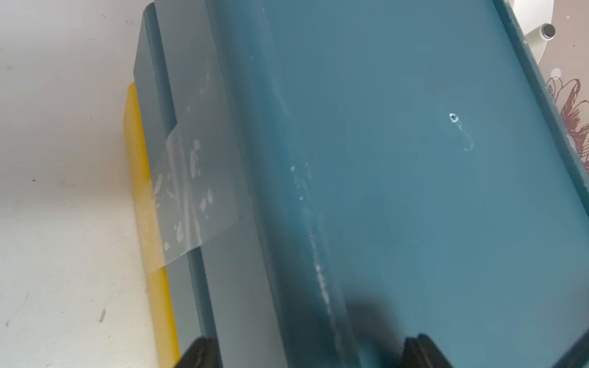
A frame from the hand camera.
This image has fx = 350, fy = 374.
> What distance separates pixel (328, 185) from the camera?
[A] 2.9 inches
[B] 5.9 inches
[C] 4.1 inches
C
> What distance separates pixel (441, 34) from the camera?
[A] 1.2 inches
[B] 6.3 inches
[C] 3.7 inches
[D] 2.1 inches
B
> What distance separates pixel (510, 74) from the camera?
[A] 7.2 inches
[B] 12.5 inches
A
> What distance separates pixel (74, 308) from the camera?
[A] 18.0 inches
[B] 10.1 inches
B
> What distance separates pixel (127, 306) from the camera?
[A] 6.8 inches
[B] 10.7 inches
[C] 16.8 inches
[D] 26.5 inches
B
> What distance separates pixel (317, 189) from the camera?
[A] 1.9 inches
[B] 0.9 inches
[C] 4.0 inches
C
